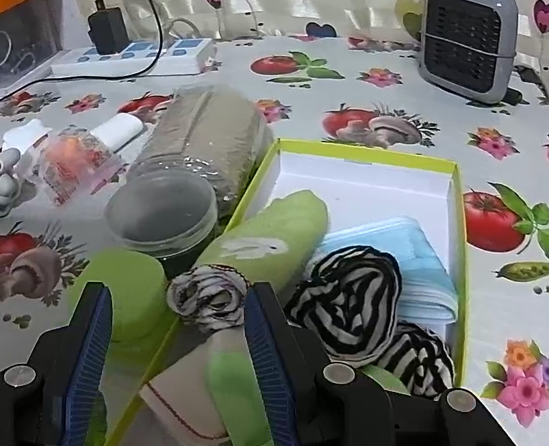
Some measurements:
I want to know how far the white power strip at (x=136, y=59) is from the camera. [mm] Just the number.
532

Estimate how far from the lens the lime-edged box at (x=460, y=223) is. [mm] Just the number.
265

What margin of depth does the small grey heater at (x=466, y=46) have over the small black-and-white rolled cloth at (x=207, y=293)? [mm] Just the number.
204

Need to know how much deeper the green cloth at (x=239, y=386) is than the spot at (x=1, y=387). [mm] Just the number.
105

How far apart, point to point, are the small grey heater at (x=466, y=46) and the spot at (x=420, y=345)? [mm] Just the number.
347

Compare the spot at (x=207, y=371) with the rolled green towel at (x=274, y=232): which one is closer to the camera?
spot at (x=207, y=371)

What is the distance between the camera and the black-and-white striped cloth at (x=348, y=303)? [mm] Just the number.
209

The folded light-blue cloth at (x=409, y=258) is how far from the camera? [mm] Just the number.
258

